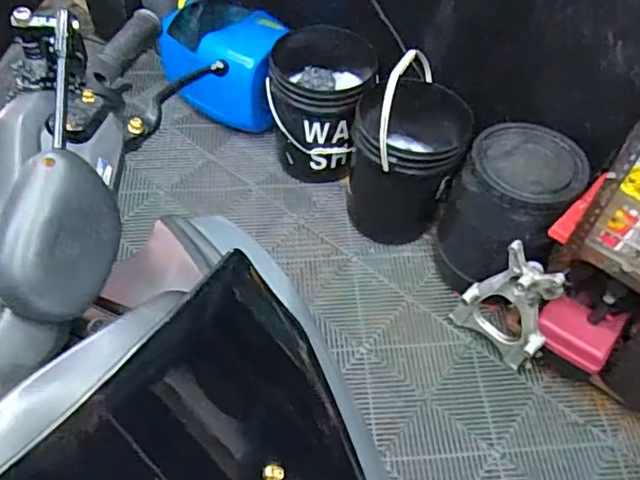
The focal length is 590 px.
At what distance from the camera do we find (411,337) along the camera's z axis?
1532mm

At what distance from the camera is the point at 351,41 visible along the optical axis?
1.664 m

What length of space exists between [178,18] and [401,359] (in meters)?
1.255

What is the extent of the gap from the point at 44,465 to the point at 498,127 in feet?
4.427

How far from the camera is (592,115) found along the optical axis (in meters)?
1.362

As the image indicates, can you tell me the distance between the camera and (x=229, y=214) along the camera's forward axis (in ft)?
5.756

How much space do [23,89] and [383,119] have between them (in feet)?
3.201

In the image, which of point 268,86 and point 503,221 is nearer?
point 503,221

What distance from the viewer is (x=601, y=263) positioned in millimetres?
1172

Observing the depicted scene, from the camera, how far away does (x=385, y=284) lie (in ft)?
5.308

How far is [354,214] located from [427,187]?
9.73 inches

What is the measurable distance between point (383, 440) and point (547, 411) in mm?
404

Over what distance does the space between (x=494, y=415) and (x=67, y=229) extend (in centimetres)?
122.5

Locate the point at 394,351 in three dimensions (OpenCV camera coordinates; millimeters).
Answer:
(189, 284, 1494)

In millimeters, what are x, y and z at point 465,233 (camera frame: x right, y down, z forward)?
(356, -15, 1447)

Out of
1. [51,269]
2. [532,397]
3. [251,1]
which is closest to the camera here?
[51,269]

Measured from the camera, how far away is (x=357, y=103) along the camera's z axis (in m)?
1.510

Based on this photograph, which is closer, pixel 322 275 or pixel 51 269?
pixel 51 269

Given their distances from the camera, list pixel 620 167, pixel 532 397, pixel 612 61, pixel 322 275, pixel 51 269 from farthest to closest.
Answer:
pixel 322 275 > pixel 532 397 > pixel 612 61 > pixel 620 167 > pixel 51 269

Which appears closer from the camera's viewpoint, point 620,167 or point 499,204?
point 620,167

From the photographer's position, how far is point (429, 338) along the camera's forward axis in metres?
1.523

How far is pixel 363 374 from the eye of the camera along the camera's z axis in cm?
148.7

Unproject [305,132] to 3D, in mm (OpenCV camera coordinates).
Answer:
(-42, -298, 1638)
